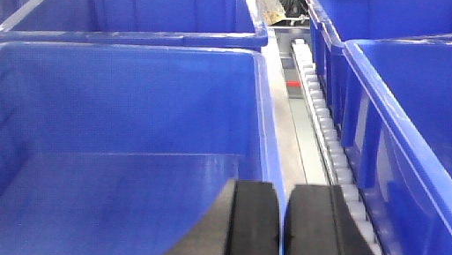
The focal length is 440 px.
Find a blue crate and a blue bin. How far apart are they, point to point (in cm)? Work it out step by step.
Blue crate: at (102, 3), depth ~ 95.4 cm
Blue bin: at (124, 139), depth ~ 58.2 cm
Difference in the image plane ~ 32.6 cm
Depth difference = 95.4 - 58.2 = 37.2 cm
Distance = sqrt(difference in the image plane**2 + depth difference**2) = sqrt(32.6**2 + 37.2**2) = 49.5 cm
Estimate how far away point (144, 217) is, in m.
0.497
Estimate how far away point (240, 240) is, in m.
0.094
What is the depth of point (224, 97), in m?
0.563
